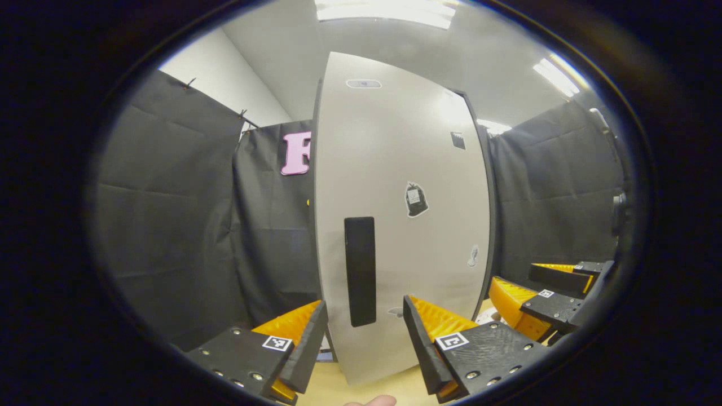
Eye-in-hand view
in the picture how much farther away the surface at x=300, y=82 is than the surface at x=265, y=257 13.9 in.
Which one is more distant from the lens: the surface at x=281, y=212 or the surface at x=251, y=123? The surface at x=251, y=123.
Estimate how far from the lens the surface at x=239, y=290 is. 8.5 in.
